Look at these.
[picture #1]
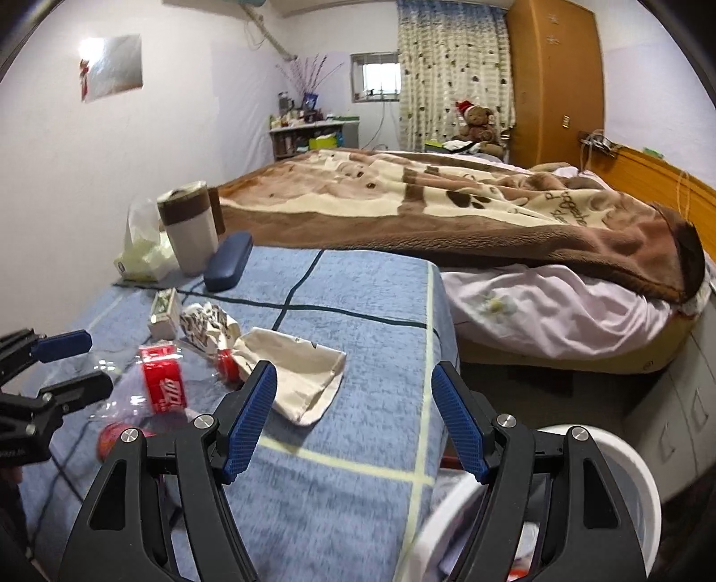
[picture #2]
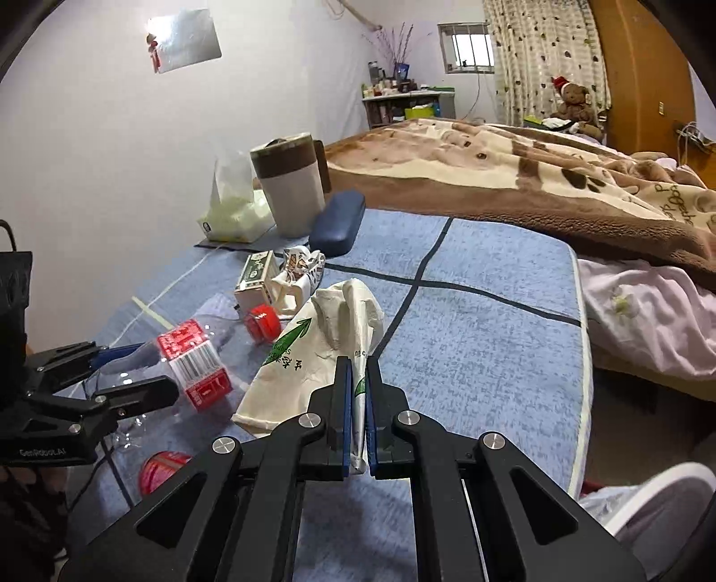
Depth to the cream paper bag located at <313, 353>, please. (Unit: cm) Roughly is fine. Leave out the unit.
13

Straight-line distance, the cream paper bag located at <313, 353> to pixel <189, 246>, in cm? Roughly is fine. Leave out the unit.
136

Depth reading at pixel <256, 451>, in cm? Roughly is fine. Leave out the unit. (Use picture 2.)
7

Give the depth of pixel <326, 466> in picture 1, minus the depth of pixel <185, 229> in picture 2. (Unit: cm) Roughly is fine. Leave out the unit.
-100

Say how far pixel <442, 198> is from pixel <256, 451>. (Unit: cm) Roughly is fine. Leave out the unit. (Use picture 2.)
51

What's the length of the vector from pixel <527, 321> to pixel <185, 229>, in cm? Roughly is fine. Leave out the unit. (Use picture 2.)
141

